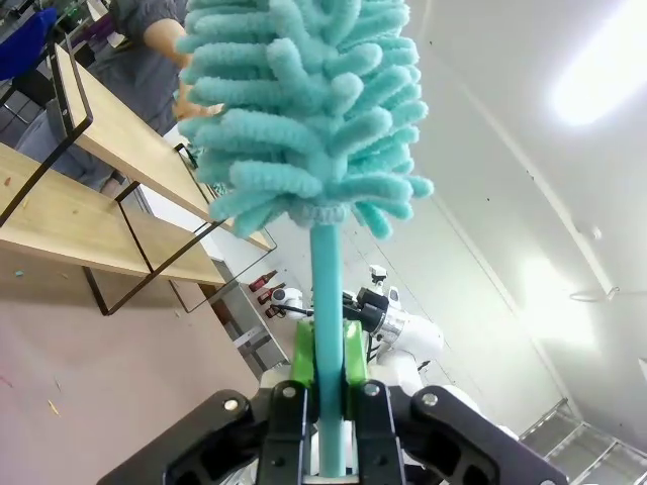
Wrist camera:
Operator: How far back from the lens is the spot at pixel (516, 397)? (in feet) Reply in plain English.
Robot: Looks like 10.8 ft.
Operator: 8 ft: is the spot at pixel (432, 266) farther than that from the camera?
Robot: yes
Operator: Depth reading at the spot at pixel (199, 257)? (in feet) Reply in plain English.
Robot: That's 3.4 ft.
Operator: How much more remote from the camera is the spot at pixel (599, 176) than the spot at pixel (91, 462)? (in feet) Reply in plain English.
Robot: The spot at pixel (599, 176) sits 3.6 ft further back.
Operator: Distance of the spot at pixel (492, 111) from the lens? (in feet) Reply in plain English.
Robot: Depth: 6.8 ft.
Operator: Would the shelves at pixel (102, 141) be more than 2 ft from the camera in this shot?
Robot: no
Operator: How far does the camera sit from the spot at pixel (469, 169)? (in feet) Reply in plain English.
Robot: Roughly 9.0 ft from the viewpoint.
